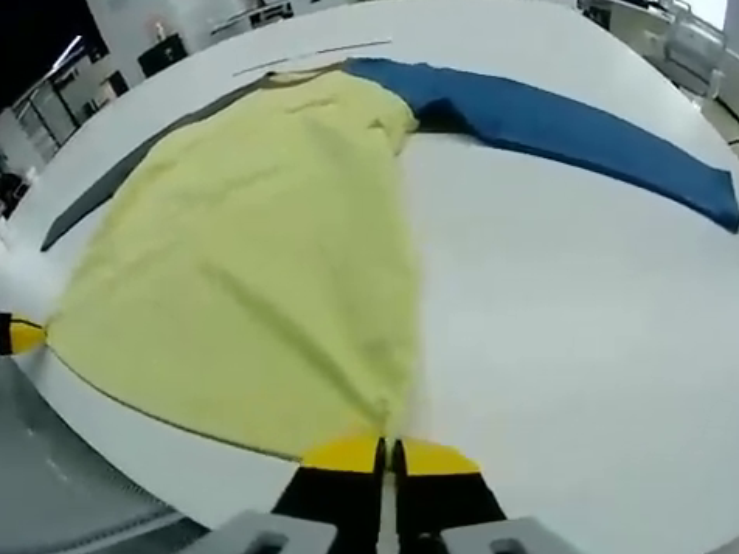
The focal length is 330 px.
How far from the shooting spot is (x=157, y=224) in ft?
0.74

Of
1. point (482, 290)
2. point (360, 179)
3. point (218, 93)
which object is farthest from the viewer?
point (218, 93)

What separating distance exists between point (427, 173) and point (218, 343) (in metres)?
0.16

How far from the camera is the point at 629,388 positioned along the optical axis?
0.345 feet

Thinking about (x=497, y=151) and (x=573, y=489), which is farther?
(x=497, y=151)

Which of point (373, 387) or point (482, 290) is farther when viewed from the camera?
point (482, 290)

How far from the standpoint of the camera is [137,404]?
0.496ft

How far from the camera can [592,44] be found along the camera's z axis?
0.34 meters

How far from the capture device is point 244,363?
0.476 ft

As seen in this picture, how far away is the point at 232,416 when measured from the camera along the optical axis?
5.29 inches

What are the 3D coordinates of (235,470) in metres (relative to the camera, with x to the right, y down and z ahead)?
(-0.065, 0.091, 0.126)

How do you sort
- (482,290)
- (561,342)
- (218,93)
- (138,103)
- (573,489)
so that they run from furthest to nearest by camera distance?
(138,103)
(218,93)
(482,290)
(561,342)
(573,489)

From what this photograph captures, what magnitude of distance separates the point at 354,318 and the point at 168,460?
0.13 metres

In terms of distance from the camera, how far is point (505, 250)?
15.6 centimetres

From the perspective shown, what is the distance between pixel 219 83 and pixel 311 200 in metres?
0.48

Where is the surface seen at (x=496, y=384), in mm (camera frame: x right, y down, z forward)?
(53, 45, 125)

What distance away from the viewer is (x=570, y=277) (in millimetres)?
139

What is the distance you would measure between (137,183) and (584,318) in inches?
15.83

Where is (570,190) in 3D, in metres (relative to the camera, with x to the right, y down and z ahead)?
(0.124, -0.055, 0.171)

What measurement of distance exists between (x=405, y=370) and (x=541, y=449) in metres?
0.07

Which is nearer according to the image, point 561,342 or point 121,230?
point 561,342

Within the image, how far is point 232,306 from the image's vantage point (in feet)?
0.53

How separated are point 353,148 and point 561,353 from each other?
0.18 metres
